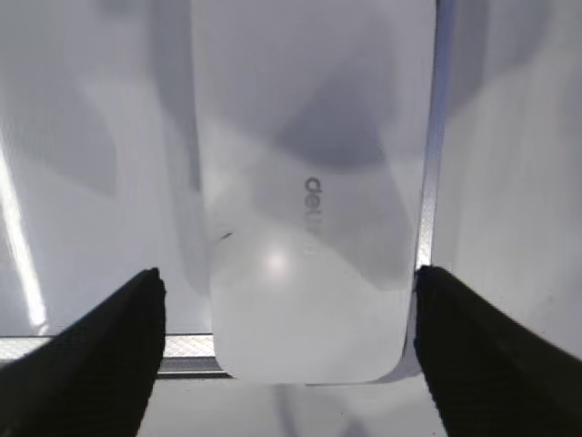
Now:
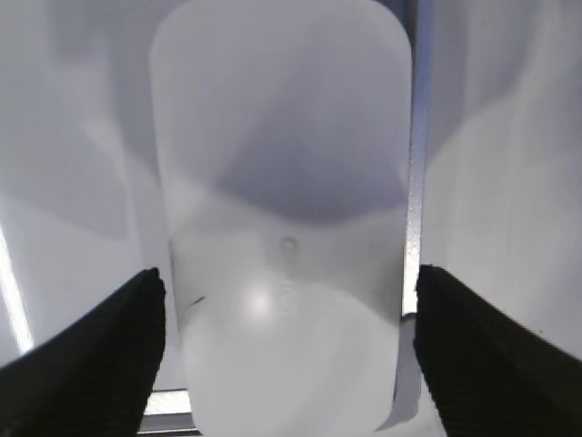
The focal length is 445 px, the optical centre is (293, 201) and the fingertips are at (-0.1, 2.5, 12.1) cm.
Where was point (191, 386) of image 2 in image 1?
[217, 328]
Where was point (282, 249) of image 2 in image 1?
[305, 190]
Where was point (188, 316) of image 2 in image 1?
[216, 253]
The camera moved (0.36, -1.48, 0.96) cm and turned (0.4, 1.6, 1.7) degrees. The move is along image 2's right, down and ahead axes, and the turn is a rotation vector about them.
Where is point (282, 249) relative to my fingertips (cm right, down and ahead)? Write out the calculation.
In image 1: (305, 190)
Lens distortion: small
Without the rotation = (305, 190) rotated by (-0.4, -1.6, -1.7) degrees = (292, 193)
Disparity in y = 193 - 249 = -56 px
Pixels from centre = 193 - 201 = -8 px
Depth = (focal length * move down - pixels from centre * move ahead) / disparity = (445 * (-1.48) - (-8) * 0.96) / (-56) = (-658.6 - (-7.68)) / (-56) = -650.92 / (-56) = 11.6 cm
Right of the camera = (x - centre x) * depth / focal length = (282 - 293) * 11.6 / 445 = -0.3 cm
Down from the camera = (y - centre y) * depth / focal length = (249 - 201) * 11.6 / 445 = 1.3 cm
From the fingertips = (right, down, depth) - fingertips = (-0.3, 1.3, 11.6) - (-0.1, 2.5, 12.1) = (-0.2, -1.2, -0.5) cm
If I closed now, would that point be between the fingertips? maybe
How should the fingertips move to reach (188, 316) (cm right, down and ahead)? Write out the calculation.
In image 1: (216, 253)
Lens distortion: small
Without the rotation = (216, 253) rotated by (-0.4, -1.6, -1.7) degrees = (205, 259)
Disparity in y = 259 - 316 = -57 px
Pixels from centre = 259 - 201 = 58 px
Depth = (focal length * move down - pixels from centre * move ahead) / disparity = (445 * (-1.48) - 58 * 0.96) / (-57) = (-658.6 - 55.68) / (-57) = -714.28 / (-57) = 12.5 cm
Right of the camera = (x - centre x) * depth / focal length = (188 - 293) * 12.5 / 445 = -2.9 cm
Down from the camera = (y - centre y) * depth / focal length = (316 - 201) * 12.5 / 445 = 3.2 cm
From the fingertips = (right, down, depth) - fingertips = (-2.9, 3.2, 12.5) - (-0.1, 2.5, 12.1) = (-2.8, 0.7, 0.4) cm
If I closed now, would that point be between the fingertips? maybe
